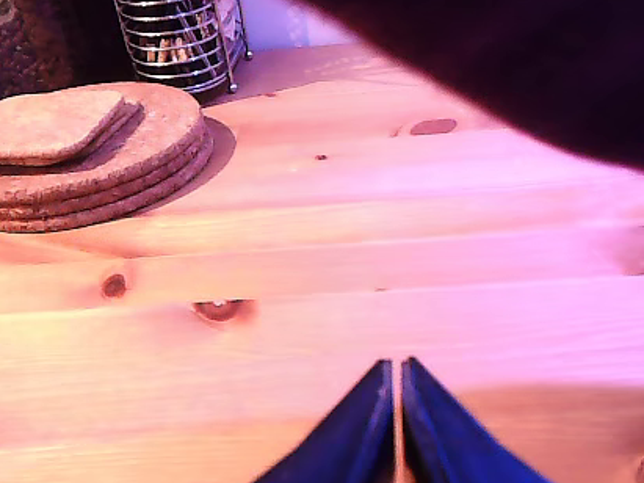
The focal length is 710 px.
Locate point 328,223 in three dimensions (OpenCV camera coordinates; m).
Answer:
(0.004, -0.011, 0.418)

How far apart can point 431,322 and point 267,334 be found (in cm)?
8.0

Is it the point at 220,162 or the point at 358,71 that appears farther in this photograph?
the point at 358,71

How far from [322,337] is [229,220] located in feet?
0.422

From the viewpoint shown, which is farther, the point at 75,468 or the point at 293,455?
the point at 75,468

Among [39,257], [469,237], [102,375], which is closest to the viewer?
[102,375]

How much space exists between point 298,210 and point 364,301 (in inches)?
3.95

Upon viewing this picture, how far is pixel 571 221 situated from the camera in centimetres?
38.4

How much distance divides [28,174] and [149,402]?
204 millimetres

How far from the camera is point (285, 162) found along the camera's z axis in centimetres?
48.9

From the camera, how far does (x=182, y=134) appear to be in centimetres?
47.9

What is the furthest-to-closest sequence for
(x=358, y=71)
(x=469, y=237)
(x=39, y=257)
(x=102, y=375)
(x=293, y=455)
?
(x=358, y=71), (x=39, y=257), (x=469, y=237), (x=102, y=375), (x=293, y=455)

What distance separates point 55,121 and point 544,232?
0.324 metres

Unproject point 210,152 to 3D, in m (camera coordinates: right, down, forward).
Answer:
(-0.081, -0.065, 0.519)

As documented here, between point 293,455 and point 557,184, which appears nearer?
point 293,455

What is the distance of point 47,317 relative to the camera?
381 mm

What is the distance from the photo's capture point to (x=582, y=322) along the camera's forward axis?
0.320 metres

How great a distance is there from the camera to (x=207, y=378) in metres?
0.326

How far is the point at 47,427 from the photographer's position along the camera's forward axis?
317 millimetres

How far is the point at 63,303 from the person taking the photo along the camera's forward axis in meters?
0.388

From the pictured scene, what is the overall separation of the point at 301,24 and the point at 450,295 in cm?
45.4

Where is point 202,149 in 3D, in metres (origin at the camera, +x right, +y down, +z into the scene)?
(-0.084, -0.065, 0.507)

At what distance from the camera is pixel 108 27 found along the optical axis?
2.116ft
